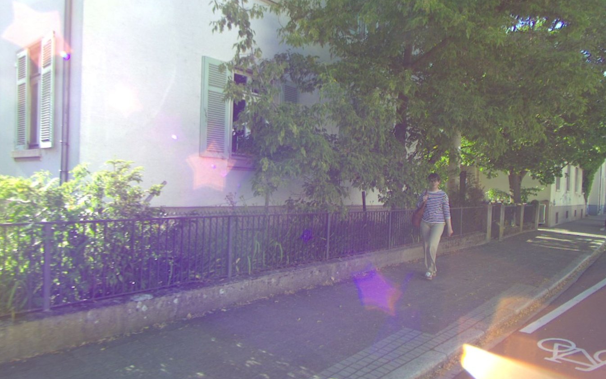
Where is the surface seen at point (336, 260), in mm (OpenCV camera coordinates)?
(501, 1062, 7033)

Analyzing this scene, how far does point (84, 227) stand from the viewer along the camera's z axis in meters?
3.85

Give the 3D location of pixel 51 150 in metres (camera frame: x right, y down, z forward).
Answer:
(-4.04, -0.62, 6.81)

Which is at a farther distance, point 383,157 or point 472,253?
point 472,253

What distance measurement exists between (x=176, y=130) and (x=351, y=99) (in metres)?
3.11

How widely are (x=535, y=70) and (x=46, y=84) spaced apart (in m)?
7.97

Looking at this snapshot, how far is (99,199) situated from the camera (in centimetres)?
448

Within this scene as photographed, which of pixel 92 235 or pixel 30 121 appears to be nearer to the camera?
pixel 92 235

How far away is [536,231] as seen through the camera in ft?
57.7

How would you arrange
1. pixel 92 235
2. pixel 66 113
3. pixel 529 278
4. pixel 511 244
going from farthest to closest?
pixel 511 244, pixel 529 278, pixel 66 113, pixel 92 235

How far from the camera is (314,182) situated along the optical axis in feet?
24.3

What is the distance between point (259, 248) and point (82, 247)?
261 cm

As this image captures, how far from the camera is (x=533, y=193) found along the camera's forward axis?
77.9 ft

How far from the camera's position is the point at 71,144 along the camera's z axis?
20.9 ft

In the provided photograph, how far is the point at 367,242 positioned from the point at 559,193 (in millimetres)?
19834

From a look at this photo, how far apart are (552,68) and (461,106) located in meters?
1.52

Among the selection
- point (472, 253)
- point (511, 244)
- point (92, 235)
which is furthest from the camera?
point (511, 244)

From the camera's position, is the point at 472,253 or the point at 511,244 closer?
the point at 472,253

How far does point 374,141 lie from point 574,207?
25.6m

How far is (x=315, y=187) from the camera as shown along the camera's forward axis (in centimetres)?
716

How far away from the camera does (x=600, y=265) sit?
34.1 ft

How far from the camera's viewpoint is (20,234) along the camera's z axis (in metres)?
3.36

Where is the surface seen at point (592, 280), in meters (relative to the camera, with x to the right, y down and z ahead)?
(5.13, 1.57, 8.62)
